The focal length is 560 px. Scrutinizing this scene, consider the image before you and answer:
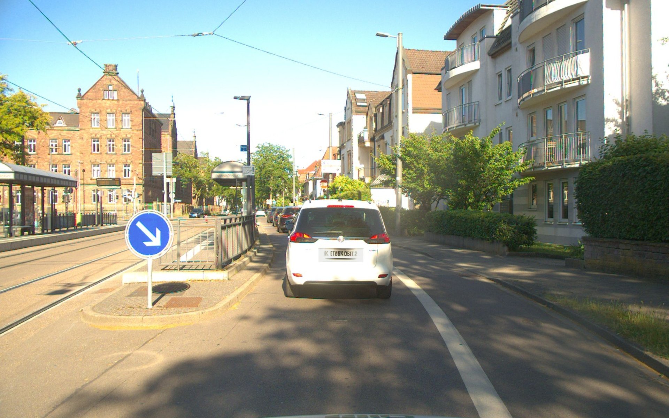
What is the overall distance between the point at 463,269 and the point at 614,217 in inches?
156

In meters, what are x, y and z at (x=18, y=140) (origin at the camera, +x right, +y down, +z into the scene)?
(-27.07, -5.19, 47.37)

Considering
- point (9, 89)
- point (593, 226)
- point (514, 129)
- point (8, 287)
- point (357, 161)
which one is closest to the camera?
point (8, 287)

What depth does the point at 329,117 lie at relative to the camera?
174 ft

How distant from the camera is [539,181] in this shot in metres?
23.2

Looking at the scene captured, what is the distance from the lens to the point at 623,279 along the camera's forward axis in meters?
10.8

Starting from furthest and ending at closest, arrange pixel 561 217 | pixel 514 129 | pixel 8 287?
1. pixel 514 129
2. pixel 561 217
3. pixel 8 287

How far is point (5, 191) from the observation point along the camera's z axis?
1019 inches

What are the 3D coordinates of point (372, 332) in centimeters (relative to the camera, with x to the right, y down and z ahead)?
(40, 152, 705)

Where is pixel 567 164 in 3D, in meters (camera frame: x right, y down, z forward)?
(8.22, -1.42, 20.35)

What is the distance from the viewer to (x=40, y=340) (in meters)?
6.66

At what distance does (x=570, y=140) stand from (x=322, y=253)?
1529cm

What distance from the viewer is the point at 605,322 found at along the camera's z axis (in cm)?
731

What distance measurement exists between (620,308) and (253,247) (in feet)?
37.1

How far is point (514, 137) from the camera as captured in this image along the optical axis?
25.4 metres

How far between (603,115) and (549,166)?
108 inches

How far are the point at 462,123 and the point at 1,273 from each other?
24518mm

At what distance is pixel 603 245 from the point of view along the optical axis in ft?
40.6

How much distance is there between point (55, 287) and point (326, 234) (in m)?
6.09

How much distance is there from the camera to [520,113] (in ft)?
81.3

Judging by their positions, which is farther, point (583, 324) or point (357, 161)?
point (357, 161)

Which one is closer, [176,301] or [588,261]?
[176,301]

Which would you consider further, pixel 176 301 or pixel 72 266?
pixel 72 266
